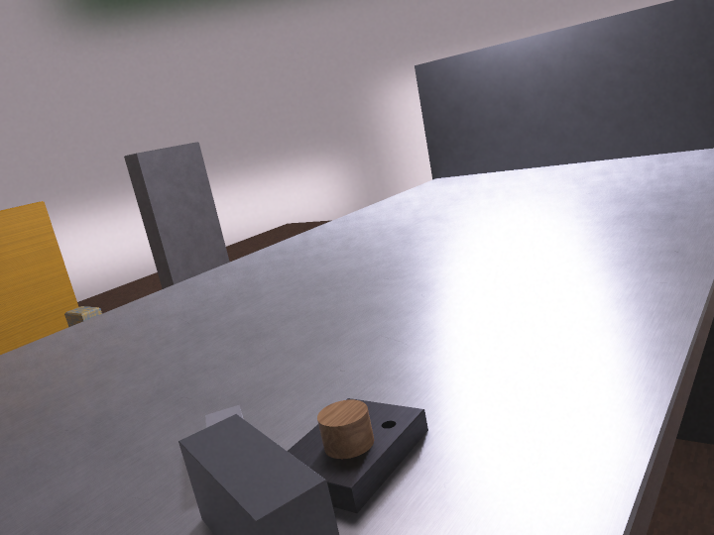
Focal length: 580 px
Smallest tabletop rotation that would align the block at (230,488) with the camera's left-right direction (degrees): 54°
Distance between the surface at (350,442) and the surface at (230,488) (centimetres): 9 centimetres
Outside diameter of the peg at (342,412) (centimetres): 3 centimetres
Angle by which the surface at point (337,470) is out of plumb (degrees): 90°
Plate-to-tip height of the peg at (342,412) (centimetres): 2 centimetres
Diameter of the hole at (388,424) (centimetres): 1 centimetre
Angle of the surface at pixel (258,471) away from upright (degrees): 90°
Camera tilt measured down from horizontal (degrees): 14°
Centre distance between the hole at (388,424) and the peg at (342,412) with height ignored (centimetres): 3 centimetres
